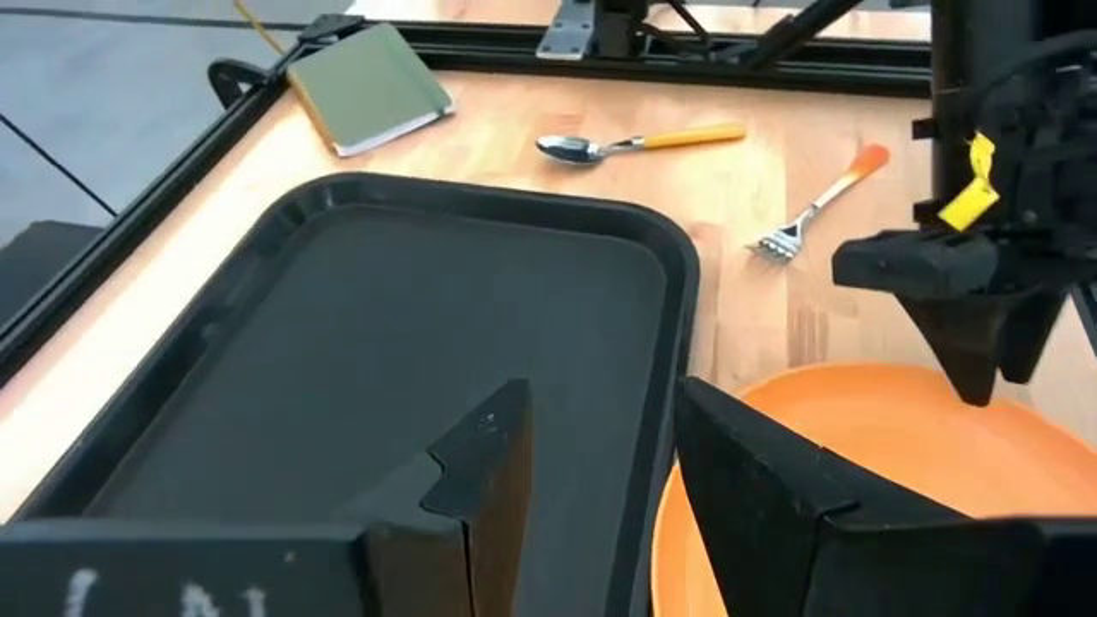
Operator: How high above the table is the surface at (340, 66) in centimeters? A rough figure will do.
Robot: 2 cm
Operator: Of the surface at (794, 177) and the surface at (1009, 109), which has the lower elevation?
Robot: The surface at (794, 177)
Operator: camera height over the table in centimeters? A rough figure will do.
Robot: 31 cm
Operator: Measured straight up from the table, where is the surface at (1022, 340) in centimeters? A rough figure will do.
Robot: 6 cm
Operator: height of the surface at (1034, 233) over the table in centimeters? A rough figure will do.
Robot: 13 cm
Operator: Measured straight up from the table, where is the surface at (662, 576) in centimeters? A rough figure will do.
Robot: 2 cm
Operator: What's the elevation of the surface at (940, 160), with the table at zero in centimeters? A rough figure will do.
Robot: 13 cm
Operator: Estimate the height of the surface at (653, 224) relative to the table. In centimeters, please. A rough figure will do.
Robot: 2 cm
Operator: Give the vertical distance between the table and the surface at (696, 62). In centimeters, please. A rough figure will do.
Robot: 2 cm
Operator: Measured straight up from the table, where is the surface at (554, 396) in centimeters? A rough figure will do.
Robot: 0 cm
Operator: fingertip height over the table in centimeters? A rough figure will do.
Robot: 21 cm
